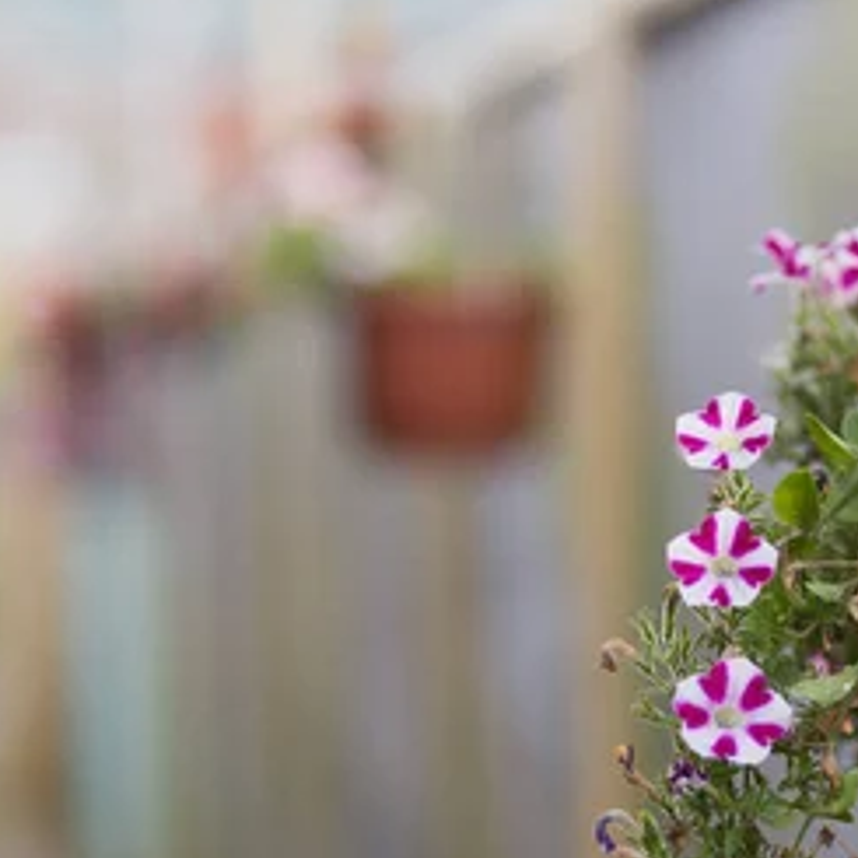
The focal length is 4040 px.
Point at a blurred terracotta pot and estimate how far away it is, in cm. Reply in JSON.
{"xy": [450, 365], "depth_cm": 480.9}
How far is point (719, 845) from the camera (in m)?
1.903
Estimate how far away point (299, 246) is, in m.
5.580
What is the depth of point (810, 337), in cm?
218.6
